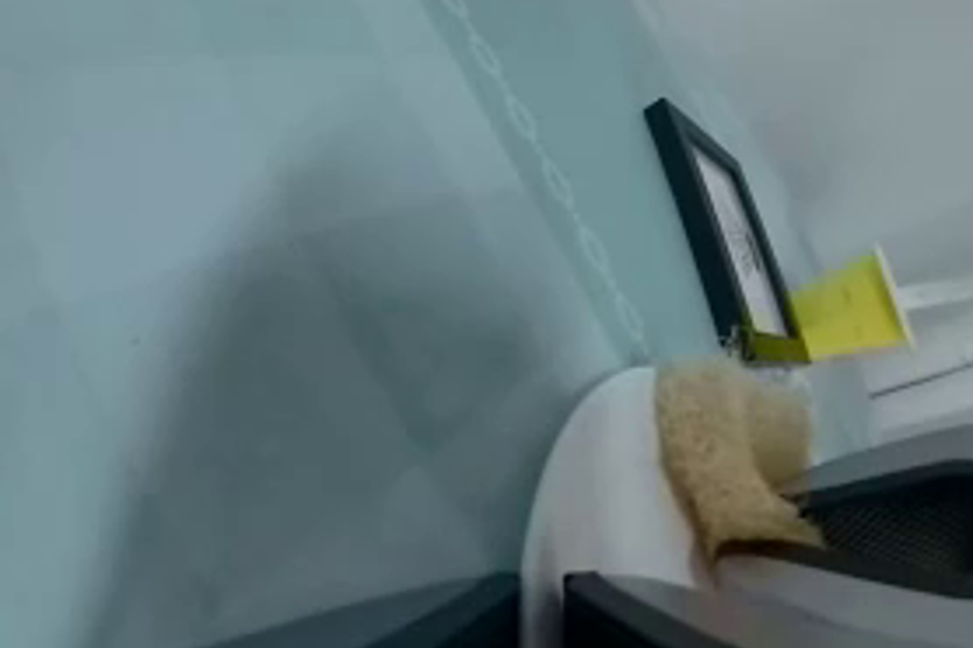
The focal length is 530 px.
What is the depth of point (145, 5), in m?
0.088
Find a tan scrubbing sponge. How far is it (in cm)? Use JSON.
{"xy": [733, 436], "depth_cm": 15.6}
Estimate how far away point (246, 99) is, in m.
0.102
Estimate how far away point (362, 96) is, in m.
0.128
